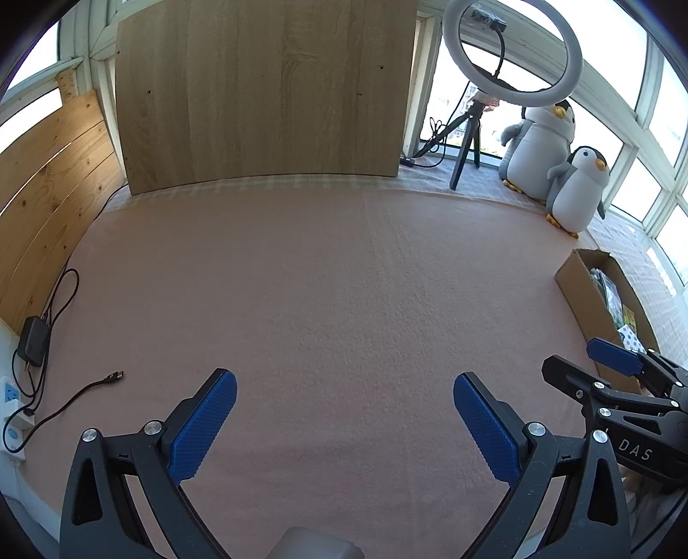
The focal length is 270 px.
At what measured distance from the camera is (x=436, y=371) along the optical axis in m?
0.24

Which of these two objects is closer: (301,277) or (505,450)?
(505,450)

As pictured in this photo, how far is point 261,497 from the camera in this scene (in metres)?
0.16

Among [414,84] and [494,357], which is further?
[414,84]

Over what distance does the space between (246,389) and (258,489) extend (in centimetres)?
9.1

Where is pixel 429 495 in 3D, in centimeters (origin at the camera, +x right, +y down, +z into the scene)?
(7.1, 17.0, 16.8)

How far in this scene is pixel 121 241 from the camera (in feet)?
1.03

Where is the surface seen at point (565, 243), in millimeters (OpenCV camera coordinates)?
(462, -105, 408)

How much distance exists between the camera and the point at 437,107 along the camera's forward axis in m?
0.45

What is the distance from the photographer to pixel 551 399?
0.22m

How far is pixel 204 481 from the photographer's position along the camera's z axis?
158 millimetres

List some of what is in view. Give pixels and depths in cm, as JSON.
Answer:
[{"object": "mat", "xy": [327, 284], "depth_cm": 29.3}]

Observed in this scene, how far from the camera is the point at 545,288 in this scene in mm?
322

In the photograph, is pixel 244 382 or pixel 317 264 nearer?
pixel 244 382

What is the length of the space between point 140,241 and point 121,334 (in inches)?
6.68

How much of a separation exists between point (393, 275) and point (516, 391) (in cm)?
19.6

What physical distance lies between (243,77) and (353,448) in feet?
1.71

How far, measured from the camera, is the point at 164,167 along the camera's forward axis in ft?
1.24
